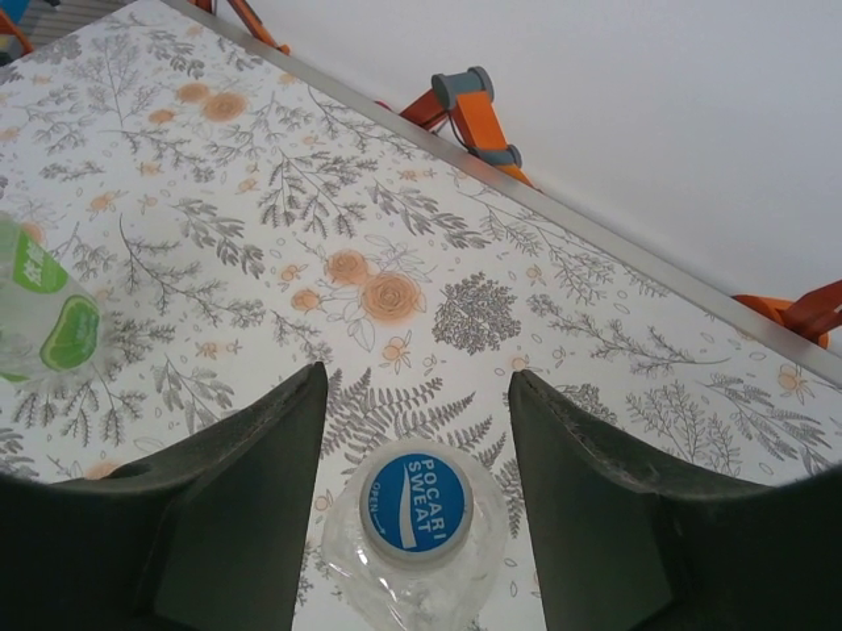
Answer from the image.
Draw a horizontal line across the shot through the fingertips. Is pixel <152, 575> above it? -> no
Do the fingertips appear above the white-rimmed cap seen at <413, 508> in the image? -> yes
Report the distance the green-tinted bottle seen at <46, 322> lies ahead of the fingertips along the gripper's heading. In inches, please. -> about 3.6 in
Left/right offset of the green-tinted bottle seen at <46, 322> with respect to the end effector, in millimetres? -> left 202 mm
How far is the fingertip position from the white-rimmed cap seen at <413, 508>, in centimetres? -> about 3.6 cm
